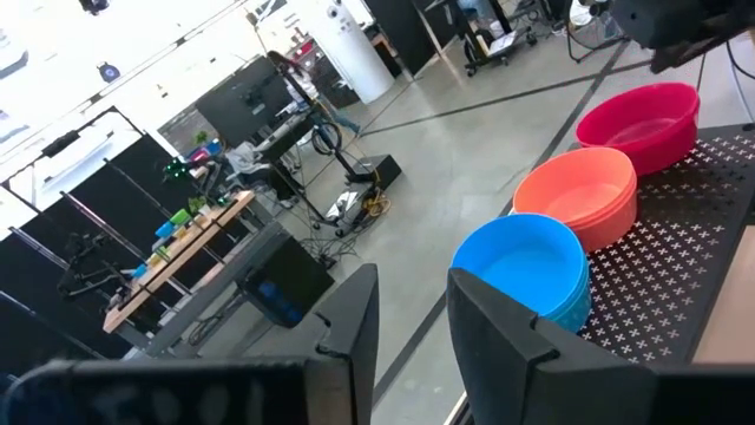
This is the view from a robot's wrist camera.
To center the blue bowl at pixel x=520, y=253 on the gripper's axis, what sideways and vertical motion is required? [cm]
13 cm right, 12 cm down.
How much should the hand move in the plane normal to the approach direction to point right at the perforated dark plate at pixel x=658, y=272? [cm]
23 cm right, 10 cm down.
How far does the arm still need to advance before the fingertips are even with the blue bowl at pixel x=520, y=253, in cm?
27 cm.
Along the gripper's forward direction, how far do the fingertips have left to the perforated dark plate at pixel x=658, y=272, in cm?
20 cm.
